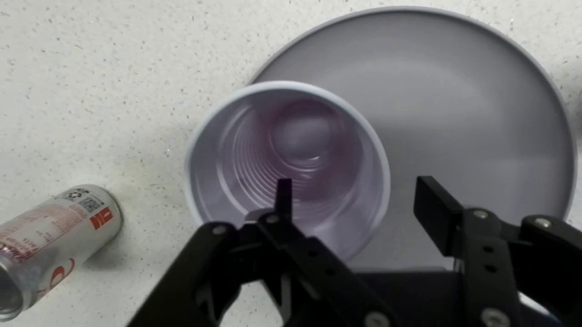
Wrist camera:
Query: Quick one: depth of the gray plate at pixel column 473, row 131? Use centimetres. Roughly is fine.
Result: 25
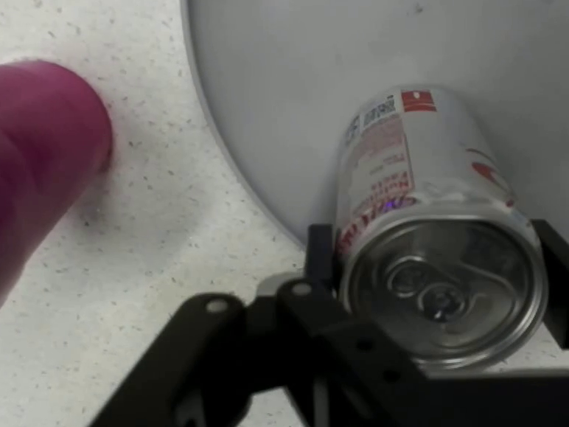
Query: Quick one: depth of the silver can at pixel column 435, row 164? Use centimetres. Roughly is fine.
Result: 15
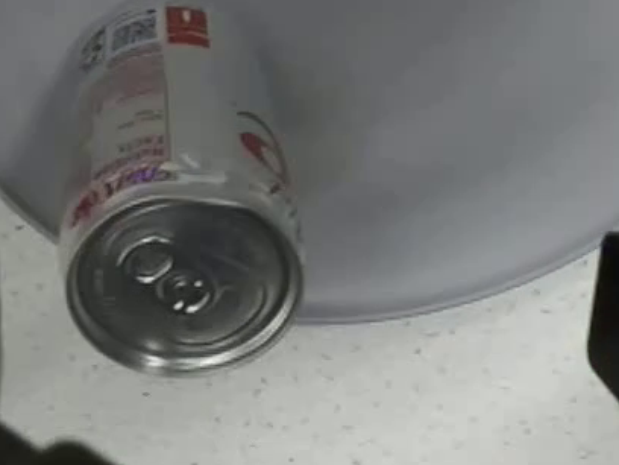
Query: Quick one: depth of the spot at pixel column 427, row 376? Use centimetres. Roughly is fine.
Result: 43
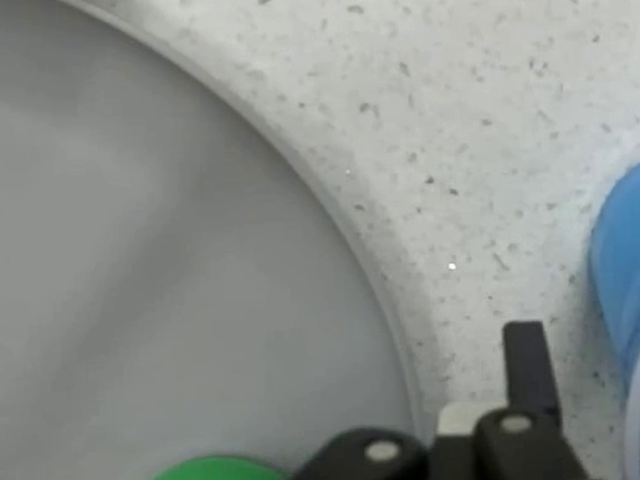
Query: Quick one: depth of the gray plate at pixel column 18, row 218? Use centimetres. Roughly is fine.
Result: 25
